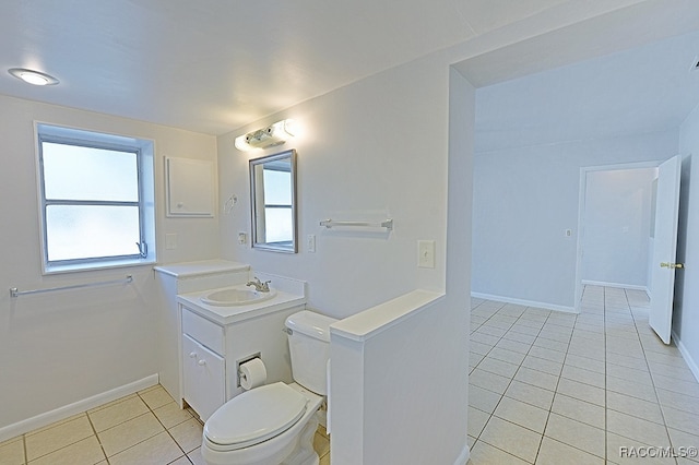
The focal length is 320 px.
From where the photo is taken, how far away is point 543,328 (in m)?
3.73

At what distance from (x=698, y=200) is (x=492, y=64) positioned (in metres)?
2.71

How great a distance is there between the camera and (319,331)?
177 centimetres

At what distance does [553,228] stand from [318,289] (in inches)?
149

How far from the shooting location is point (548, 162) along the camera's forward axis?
437 centimetres

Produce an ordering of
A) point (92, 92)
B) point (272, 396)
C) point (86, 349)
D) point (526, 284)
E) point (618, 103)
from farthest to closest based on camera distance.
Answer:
point (526, 284), point (618, 103), point (86, 349), point (92, 92), point (272, 396)

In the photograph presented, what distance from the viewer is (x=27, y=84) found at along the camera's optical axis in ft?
5.99

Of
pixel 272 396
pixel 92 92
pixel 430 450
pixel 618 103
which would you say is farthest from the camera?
pixel 618 103

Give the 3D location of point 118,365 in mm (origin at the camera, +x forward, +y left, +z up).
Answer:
(2463, 1803, -1036)

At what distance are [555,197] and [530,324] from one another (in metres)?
1.81

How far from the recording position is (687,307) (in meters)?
2.92

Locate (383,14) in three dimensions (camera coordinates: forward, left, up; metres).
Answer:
(1.21, -0.13, 0.84)

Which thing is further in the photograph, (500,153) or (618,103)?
(500,153)

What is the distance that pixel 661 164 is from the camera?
3.55m

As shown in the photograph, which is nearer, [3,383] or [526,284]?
[3,383]

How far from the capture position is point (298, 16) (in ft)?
4.01

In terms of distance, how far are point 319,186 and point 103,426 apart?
2.17m

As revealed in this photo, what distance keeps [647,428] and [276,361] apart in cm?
237

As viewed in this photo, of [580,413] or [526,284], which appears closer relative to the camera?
[580,413]

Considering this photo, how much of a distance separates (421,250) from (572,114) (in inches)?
107

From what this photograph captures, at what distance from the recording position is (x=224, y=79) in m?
1.79

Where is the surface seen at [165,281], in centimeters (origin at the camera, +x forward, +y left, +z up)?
(249, 145, -38)

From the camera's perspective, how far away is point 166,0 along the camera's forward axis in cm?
112
